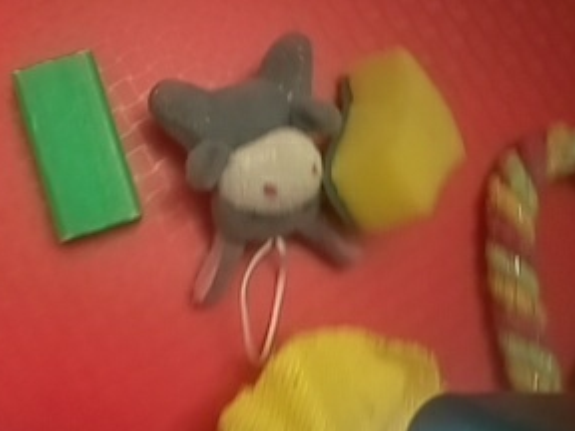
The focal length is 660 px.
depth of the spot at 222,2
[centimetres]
The depth is 25.0 centimeters.
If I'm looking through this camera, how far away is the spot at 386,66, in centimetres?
Close to 23.6 centimeters.
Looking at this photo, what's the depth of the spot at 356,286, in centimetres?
Its depth is about 25.2 centimeters.
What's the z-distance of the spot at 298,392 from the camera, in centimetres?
20.2 centimeters or so.
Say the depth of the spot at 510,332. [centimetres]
Approximately 25.8 centimeters.
